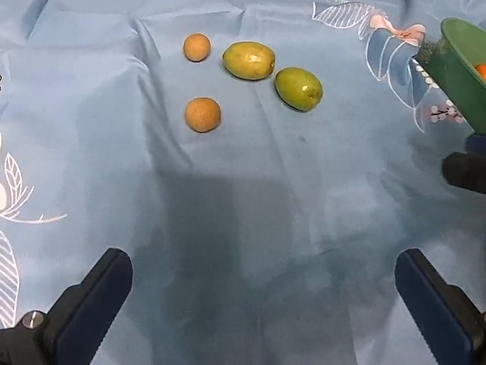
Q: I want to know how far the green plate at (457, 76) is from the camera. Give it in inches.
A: 10.4
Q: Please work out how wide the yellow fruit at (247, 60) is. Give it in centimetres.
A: 4.5
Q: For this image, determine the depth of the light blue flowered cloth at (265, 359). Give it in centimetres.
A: 13.7
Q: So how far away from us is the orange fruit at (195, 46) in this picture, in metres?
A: 0.269
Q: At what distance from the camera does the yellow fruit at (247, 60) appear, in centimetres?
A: 25.9
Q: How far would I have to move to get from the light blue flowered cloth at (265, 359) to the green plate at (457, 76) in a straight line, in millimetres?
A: 290
